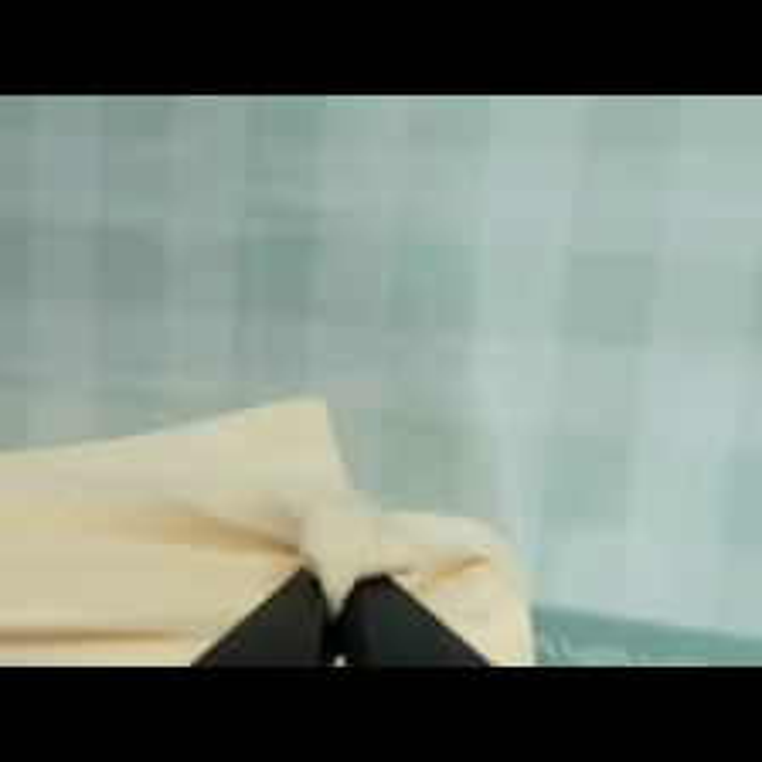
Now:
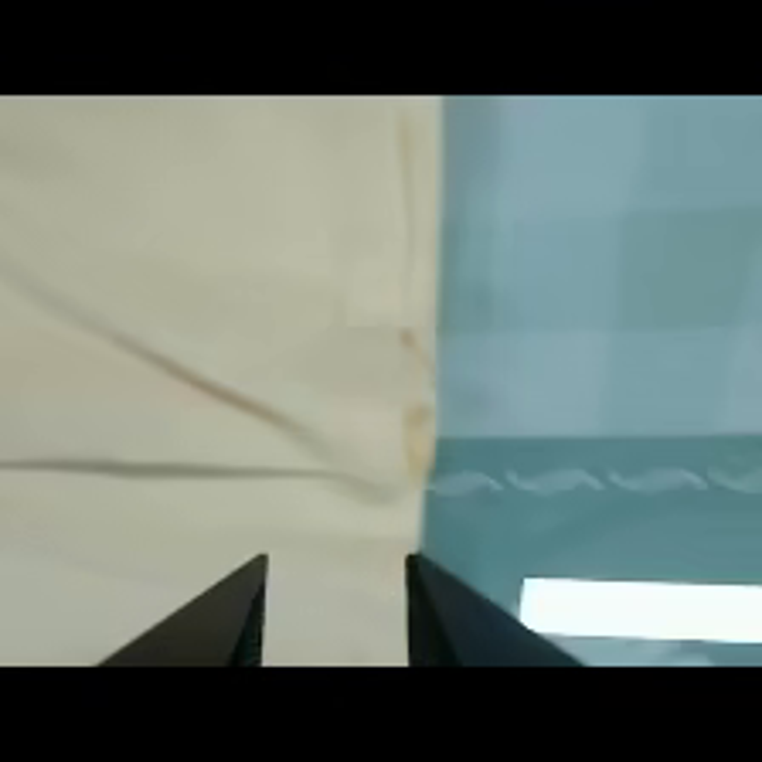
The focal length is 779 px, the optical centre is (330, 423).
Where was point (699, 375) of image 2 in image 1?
[759, 554]
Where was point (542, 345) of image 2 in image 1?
[641, 511]
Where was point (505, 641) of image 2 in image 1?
on the gripper
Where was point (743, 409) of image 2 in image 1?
out of view
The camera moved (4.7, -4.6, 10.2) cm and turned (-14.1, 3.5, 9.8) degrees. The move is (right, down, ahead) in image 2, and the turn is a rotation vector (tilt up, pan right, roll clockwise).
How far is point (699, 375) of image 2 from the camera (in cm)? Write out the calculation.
Match in image 1: (759, 554)
Lens distortion: small
Corrected for the turn = (759, 554) rotated by (14.1, -3.5, -9.8) degrees = (698, 292)
Shift in y = 292 - 375 = -83 px
Pixels from centre = 292 - 423 = -131 px
Depth = (focal length · move down - pixels from centre · move ahead) / shift = (779 · (-4.6) - (-131) · 10.2) / (-83) = (-3583.4 - (-1336.2)) / (-83) = -2247.2 / (-83) = 27.1 cm
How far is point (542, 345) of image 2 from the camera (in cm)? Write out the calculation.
Match in image 1: (641, 511)
Lens distortion: small
Corrected for the turn = (641, 511) rotated by (14.1, -3.5, -9.8) degrees = (584, 269)
Shift in y = 269 - 345 = -76 px
Pixels from centre = 269 - 423 = -154 px
Depth = (focal length · move down - pixels from centre · move ahead) / shift = (779 · (-4.6) - (-154) · 10.2) / (-76) = (-3583.4 - (-1570.8)) / (-76) = -2012.6 / (-76) = 26.5 cm
